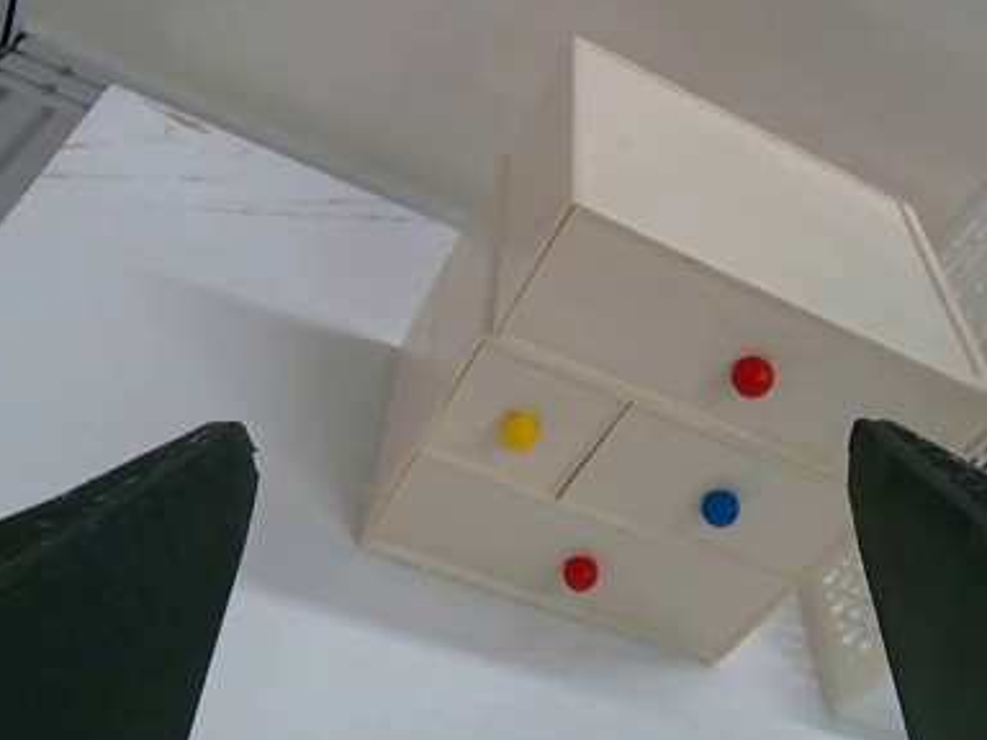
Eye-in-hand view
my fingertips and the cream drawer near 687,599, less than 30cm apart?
no

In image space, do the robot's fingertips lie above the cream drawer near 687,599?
yes

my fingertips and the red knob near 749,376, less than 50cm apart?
yes

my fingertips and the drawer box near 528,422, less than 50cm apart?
yes

